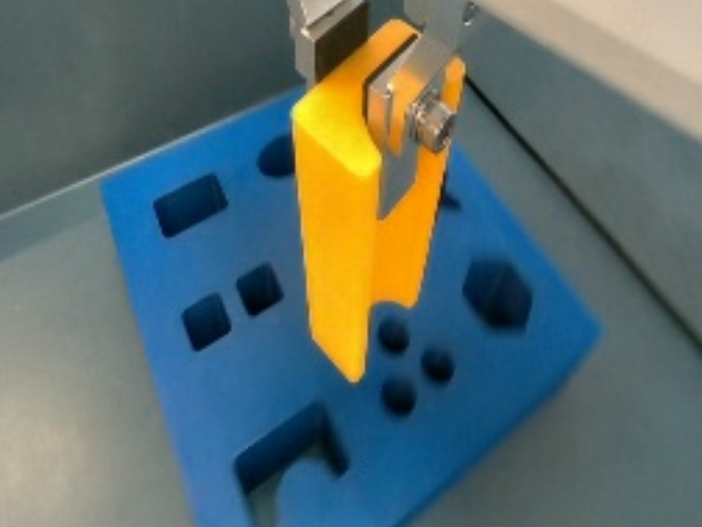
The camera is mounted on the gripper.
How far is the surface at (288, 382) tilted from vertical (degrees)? 90 degrees.
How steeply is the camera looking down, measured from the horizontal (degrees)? 54 degrees.
